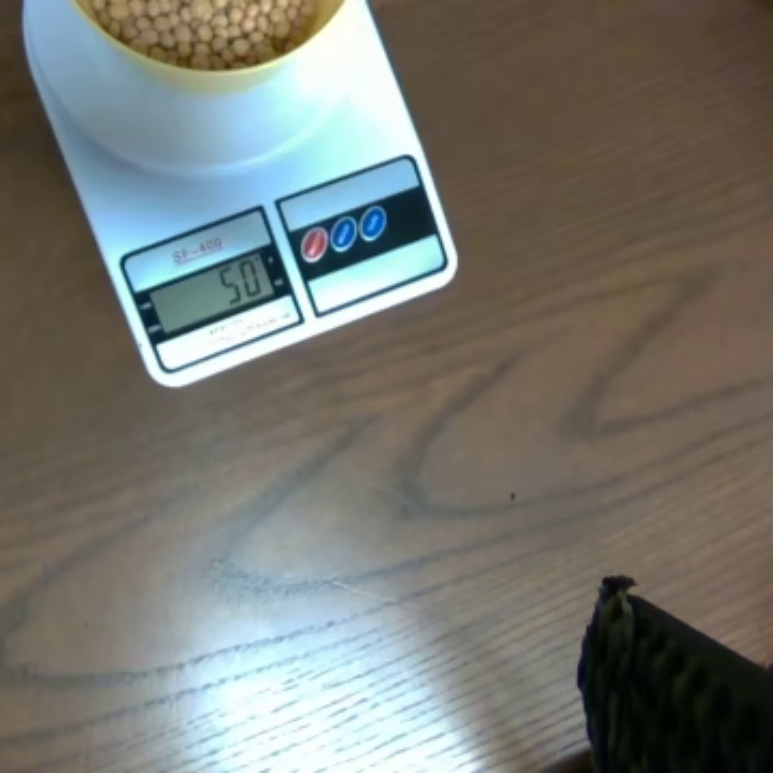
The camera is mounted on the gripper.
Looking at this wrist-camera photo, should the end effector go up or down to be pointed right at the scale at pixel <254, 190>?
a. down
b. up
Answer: b.
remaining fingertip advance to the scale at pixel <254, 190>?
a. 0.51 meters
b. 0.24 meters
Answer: b.
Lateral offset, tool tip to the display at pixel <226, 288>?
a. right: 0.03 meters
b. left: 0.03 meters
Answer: b.
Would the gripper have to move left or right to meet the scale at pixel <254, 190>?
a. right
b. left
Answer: b.
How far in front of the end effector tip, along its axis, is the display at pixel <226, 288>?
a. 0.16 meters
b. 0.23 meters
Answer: b.
